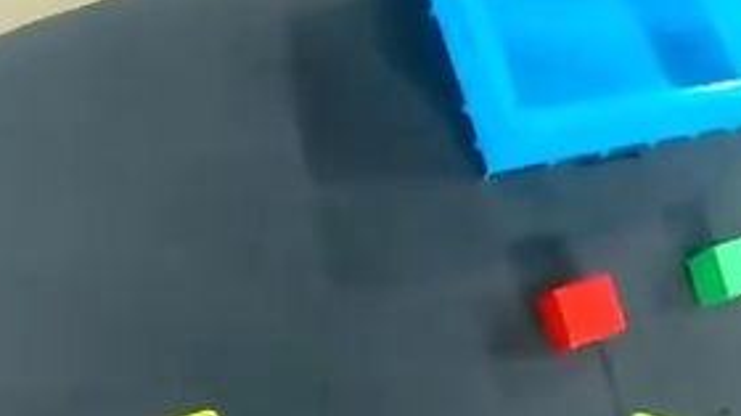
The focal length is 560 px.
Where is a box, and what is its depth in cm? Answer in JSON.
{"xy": [636, 125], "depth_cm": 27.4}
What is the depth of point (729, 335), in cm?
28.1
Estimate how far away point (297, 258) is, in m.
0.277
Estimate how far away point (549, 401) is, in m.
0.262
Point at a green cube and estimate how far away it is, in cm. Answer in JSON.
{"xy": [729, 266], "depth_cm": 26.5}
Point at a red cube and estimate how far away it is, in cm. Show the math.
Position in the image: (580, 311)
Opposite edges: (571, 282), (592, 345)
Apparent size = √((592 − 571)² + (345 − 282)²) = 66 px
Physical size ≈ 3.1 cm
Distance from the camera = focal length × physical size ÷ apparent size = 560 × 3.1 ÷ 66 = 26.3 cm
